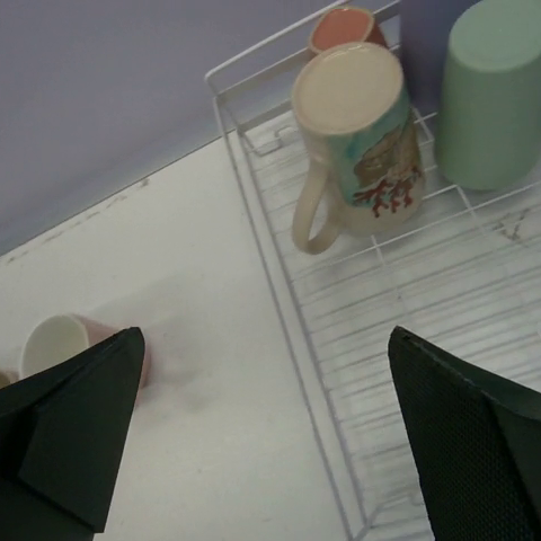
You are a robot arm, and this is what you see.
Relative to the light green cup located at 502,42, is a rightward gripper move in the camera view a move away from or toward it?
(1) toward
(2) away from
-> 1
Where would you grab the light green cup located at 502,42, its left or right side, to pull it in toward the middle of the image?
(1) left
(2) right
-> 1
